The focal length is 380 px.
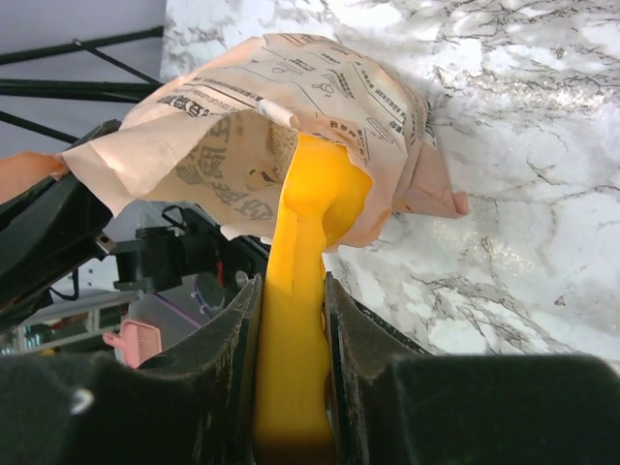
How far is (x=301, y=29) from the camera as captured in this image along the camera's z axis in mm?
433

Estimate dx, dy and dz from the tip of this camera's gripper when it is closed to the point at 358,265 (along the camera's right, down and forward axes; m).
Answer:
(0.057, 0.015, 0.271)

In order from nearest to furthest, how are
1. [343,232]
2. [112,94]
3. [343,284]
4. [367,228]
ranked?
[343,232]
[367,228]
[343,284]
[112,94]

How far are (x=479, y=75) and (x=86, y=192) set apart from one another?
0.31 m

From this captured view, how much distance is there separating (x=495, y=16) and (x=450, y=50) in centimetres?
4.0

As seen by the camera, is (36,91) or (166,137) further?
(36,91)

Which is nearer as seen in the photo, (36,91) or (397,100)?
(397,100)

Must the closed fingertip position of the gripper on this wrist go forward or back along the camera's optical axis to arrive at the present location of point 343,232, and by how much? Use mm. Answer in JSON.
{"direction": "forward", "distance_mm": 34}

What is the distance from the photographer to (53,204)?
23.0 centimetres

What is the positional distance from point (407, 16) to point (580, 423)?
38.7 cm

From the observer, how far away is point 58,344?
2340mm

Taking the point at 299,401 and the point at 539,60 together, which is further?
the point at 539,60

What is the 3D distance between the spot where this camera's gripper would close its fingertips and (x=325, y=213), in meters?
0.04

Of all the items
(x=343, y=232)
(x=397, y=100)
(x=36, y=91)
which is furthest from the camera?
(x=36, y=91)

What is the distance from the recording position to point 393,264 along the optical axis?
38.9cm

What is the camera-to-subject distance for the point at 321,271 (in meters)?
0.14

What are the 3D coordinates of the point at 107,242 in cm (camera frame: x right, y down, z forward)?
(-15.6, 0.6, 28.7)

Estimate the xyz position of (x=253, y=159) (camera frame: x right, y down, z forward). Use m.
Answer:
(-0.050, -0.063, 0.320)

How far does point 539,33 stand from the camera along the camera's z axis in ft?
0.91

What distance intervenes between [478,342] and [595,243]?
0.12m

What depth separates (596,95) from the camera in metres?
0.26

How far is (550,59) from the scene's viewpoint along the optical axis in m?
0.28

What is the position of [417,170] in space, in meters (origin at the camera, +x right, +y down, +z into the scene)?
(0.085, -0.051, 0.308)

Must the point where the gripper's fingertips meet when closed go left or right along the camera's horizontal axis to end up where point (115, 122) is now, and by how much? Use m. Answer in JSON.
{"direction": "left", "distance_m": 0.120}

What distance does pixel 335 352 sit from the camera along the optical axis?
92mm

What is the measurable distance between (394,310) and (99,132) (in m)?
0.31

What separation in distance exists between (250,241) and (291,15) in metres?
0.30
